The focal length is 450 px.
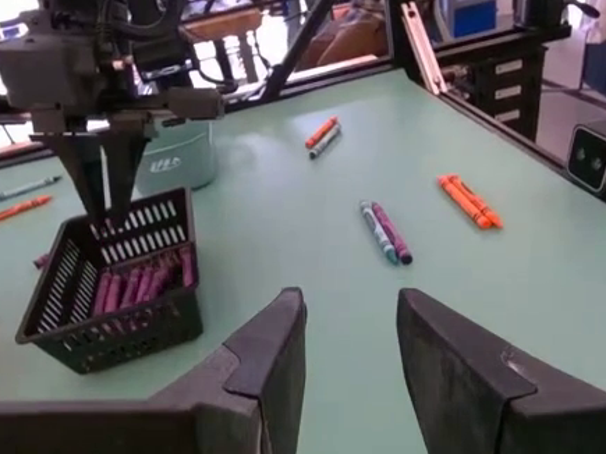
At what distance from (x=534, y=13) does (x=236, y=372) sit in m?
0.842

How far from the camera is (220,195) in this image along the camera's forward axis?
50.1 centimetres

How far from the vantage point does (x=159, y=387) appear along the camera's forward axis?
0.286 metres

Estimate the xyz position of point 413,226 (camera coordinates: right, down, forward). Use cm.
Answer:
(9.4, 0.0, 38.4)

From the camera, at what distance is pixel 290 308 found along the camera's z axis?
3.64 inches

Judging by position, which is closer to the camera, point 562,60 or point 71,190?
point 71,190

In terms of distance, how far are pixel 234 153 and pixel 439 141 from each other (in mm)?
255

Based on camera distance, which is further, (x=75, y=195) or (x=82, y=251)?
(x=75, y=195)

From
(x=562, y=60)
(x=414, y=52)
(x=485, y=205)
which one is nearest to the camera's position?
(x=485, y=205)

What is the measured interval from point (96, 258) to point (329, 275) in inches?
8.19

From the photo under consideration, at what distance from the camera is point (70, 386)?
30.0 cm

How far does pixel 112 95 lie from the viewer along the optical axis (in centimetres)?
31.2

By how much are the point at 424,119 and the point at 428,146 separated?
79mm

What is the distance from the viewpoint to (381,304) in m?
0.312

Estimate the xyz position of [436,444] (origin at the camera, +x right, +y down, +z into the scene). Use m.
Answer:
(0.024, 0.040, 0.081)

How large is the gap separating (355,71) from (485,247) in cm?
49.6

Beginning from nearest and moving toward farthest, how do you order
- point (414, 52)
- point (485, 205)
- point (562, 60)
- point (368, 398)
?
point (368, 398) < point (485, 205) < point (414, 52) < point (562, 60)

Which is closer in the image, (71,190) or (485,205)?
(485,205)

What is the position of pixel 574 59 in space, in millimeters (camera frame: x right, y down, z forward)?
(1587, -980, 2602)

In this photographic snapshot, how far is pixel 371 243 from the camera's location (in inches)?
14.79

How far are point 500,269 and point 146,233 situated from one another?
0.295 metres

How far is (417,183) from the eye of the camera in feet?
1.441

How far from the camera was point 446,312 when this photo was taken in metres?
0.089
